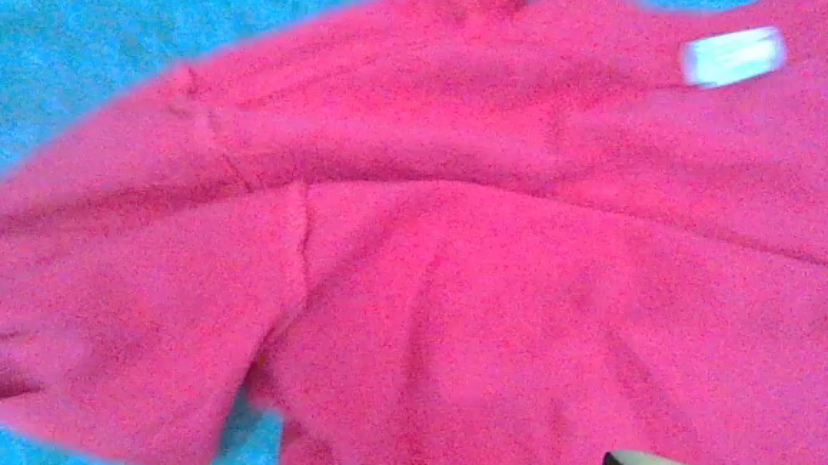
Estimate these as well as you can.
For the white neck label, the width is 0.020 m.
The distance from the camera to the white neck label is 0.216 m.
Tip to tip, the white neck label measures about 0.041 m.
